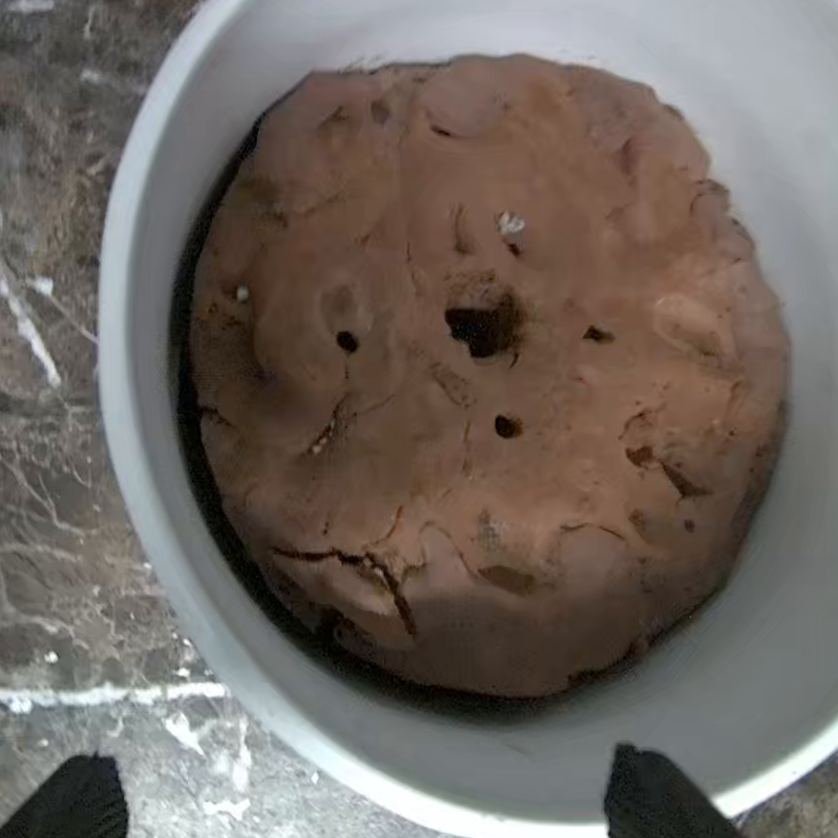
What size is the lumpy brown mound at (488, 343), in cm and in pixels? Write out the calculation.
True size ≈ 16.0 cm
Endpoints: (457, 689), (515, 57)
Size in pixels = √((515 - 457)² + (689 - 57)²) = 635 px
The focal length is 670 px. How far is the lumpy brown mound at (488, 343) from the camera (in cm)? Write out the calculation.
Depth = focal length · true size / size in pixels = 670 · 16.0 / 635 = 16.9 cm
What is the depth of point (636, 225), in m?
0.188
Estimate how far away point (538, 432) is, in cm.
17.8
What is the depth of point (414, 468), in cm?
17.3
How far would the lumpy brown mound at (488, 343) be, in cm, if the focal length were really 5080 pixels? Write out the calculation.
Depth = focal length · true size / size in pixels = 5080 · 16.0 / 635 = 128.0 cm
